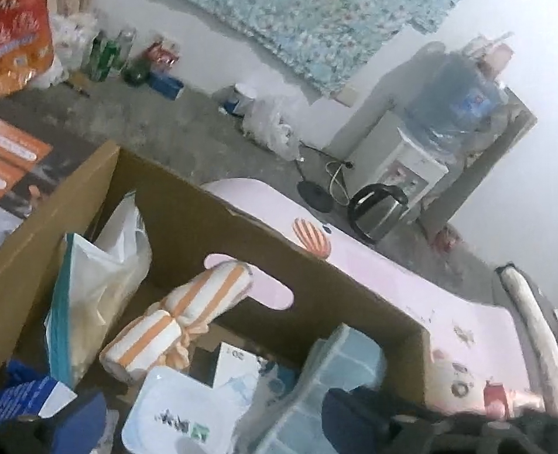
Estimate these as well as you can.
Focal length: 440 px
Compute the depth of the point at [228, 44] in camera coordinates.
1.58 meters
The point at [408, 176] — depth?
1.65 meters
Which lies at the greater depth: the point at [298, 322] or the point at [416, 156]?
the point at [416, 156]
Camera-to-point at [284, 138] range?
1.64 meters
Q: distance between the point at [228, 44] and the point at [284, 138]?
0.42 meters
